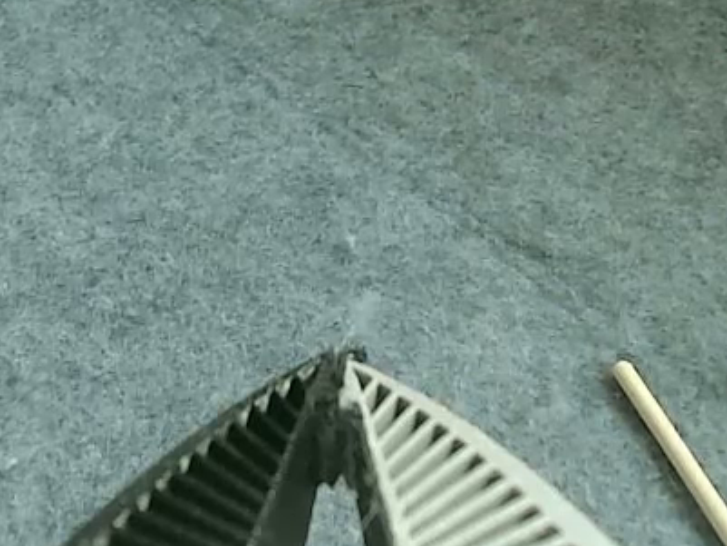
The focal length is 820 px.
how far away is the spot at pixel (669, 409) from the spot at pixel (470, 321)
In millimetres, please.

From the spot at pixel (470, 321) to the spot at pixel (669, 409) it is 59 millimetres.

Report the depth value at the spot at pixel (309, 283). In millimetres, please.

The depth of the spot at pixel (309, 283) is 242 millimetres.

please estimate depth for the spot at pixel (678, 51)
In millimetres, please.

Looking through the camera, the spot at pixel (678, 51) is about 287 millimetres away.

How much distance lies between the spot at pixel (251, 31) and the spot at pixel (374, 147), point to point? In millimetres, please.

Straight-line distance, the spot at pixel (251, 31) to the spot at pixel (374, 147): 67 millimetres.

does the camera sit more than 100 millimetres from the spot at pixel (251, 31)

yes

The spot at pixel (669, 409) is it farther from camera than the spot at pixel (374, 147)?

no

